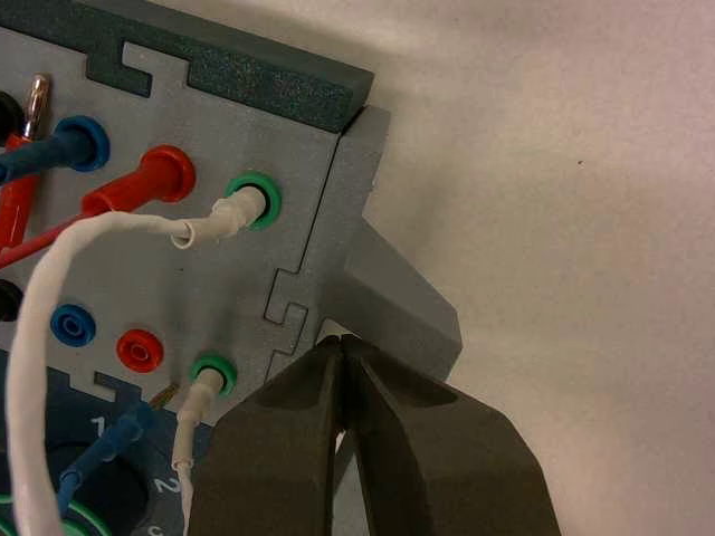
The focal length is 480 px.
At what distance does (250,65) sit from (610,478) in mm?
166

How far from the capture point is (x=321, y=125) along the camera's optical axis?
107 mm

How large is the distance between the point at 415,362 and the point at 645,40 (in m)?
0.095

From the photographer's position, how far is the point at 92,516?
0.144m

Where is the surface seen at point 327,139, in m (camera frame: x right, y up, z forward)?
(-0.007, 0.030, 0.108)

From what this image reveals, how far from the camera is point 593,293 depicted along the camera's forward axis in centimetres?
13.8

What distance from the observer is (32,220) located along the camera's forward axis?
0.125 meters

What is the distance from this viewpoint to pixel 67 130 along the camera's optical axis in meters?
0.111

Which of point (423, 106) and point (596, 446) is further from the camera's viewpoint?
point (596, 446)

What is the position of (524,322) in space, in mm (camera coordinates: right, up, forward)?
(49, -16, 144)

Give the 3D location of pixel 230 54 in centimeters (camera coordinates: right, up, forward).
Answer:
(-2.8, 4.8, 10.3)

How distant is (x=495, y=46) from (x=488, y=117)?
1.7cm

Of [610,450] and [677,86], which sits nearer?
[677,86]

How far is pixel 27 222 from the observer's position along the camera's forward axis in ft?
0.409

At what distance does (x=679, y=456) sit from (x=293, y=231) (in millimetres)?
138

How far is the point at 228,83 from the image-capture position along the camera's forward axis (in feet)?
0.346

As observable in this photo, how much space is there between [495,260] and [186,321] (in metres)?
0.090

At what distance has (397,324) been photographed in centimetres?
12.9

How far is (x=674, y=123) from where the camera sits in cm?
11.9

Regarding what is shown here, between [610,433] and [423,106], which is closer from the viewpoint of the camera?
[423,106]
